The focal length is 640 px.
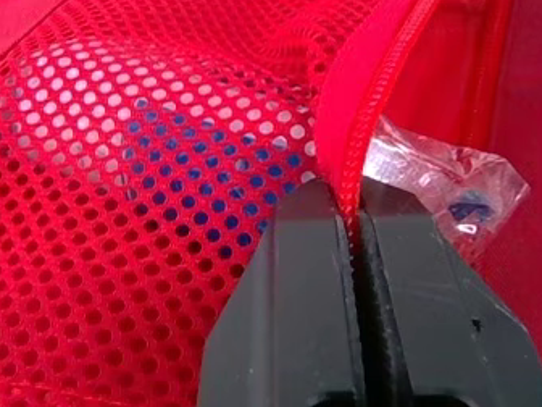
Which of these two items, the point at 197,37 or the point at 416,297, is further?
the point at 197,37

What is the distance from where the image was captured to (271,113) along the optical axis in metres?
0.12

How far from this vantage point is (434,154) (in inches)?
4.84

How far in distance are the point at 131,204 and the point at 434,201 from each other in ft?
0.18

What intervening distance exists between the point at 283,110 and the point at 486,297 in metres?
0.06

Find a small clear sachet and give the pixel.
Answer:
(447,188)

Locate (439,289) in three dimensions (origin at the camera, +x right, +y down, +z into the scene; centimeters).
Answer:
(1.7, 0.9, 6.6)

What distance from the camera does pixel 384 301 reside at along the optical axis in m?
0.07

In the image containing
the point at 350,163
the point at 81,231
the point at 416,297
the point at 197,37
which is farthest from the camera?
the point at 197,37

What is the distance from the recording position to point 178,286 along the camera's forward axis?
106 millimetres

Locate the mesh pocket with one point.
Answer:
(136,136)

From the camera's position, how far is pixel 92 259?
0.12 m

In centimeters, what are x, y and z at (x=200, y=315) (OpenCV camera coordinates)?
(-1.1, 1.7, 10.1)

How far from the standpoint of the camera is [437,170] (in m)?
0.12

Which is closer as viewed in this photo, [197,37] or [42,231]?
[42,231]

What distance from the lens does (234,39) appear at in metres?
0.15

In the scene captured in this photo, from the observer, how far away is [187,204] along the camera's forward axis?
0.11m

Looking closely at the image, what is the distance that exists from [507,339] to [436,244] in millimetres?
13

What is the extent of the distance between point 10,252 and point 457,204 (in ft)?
0.27
